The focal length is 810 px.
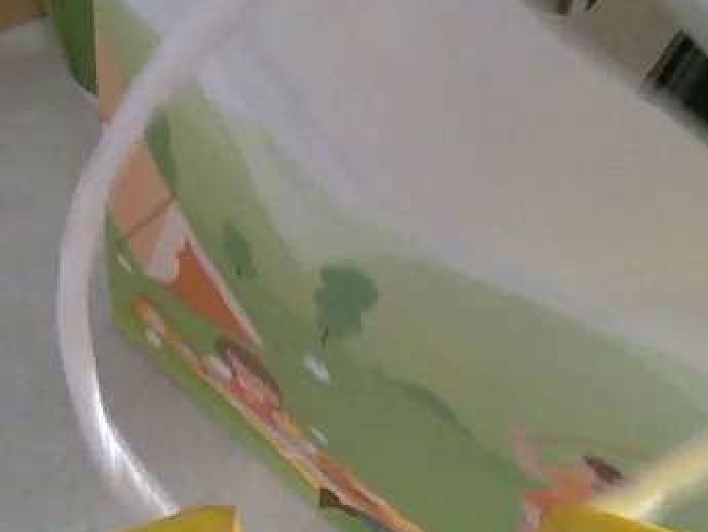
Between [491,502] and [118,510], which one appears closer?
[491,502]

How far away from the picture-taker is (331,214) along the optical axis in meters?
0.16

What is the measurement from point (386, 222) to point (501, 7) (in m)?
0.05

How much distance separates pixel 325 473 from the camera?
27.5 cm

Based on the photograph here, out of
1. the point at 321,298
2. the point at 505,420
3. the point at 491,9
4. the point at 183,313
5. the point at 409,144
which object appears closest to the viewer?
the point at 491,9

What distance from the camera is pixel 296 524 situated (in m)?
0.31

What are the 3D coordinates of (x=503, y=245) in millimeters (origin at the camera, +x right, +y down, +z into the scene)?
(24, -3, 127)

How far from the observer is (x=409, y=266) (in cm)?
14.9

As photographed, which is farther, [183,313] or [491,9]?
[183,313]

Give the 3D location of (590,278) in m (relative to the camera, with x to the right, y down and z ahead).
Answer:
(0.035, 0.002, 0.119)

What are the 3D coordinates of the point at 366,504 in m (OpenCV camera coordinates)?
(0.004, 0.078, 0.266)

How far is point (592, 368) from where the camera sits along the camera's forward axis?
13.3 centimetres

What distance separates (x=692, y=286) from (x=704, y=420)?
0.088 feet

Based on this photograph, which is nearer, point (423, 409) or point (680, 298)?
point (680, 298)

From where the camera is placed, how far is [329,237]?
16.2cm

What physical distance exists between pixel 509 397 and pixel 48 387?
216 mm

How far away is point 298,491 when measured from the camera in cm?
31.3

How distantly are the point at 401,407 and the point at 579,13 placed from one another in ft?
0.32

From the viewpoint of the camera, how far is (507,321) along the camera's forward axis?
14.0 cm

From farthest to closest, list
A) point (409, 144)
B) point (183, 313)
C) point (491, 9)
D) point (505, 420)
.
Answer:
point (183, 313) > point (505, 420) > point (409, 144) > point (491, 9)

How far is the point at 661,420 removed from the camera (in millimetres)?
130

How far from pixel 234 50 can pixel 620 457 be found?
100 mm

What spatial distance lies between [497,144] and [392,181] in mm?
26
